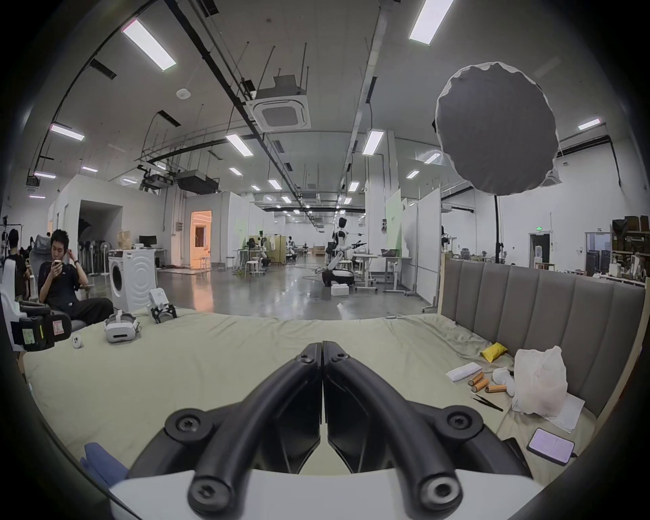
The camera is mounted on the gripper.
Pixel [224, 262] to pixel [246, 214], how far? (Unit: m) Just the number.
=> 2.2
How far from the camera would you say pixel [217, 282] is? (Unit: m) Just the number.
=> 4.3
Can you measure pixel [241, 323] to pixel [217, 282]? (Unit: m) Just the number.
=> 4.1
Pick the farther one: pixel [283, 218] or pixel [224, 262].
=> pixel [283, 218]
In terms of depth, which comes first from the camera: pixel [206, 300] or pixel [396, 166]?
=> pixel [206, 300]
